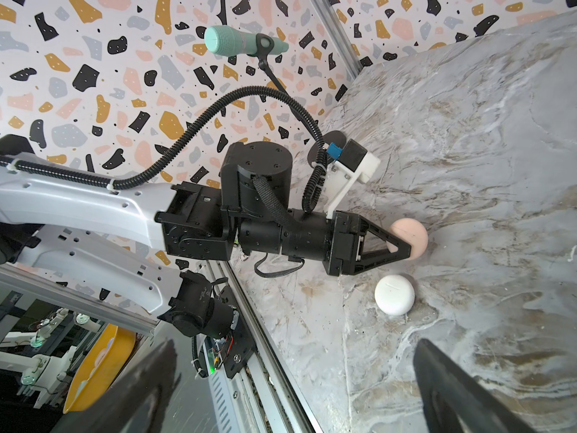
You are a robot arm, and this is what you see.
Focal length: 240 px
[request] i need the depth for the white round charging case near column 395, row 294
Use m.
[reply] 0.305 metres
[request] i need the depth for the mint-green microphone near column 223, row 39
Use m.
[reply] 0.423 metres
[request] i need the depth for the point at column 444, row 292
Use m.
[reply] 0.289 metres
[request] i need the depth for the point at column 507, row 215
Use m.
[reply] 0.286 metres
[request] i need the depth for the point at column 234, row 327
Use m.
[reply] 0.487 metres
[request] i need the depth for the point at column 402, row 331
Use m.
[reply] 0.296 metres
